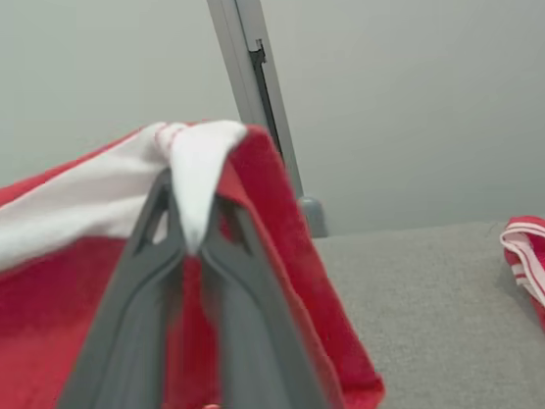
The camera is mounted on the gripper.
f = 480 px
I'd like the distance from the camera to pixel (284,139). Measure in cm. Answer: 70 cm
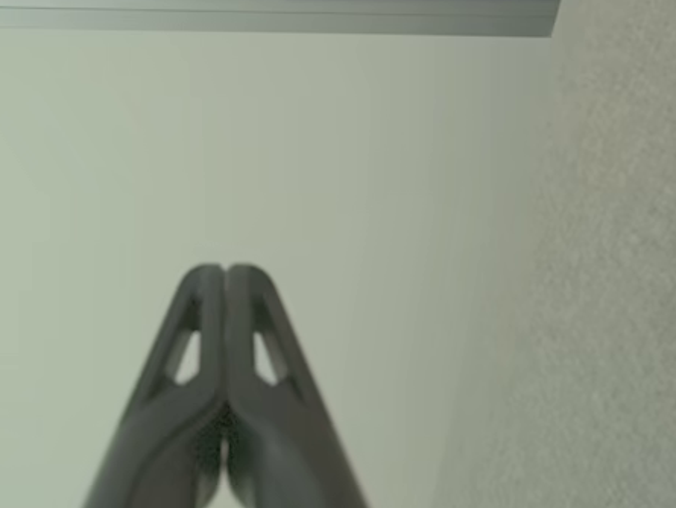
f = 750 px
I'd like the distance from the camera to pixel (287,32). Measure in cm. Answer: 66 cm
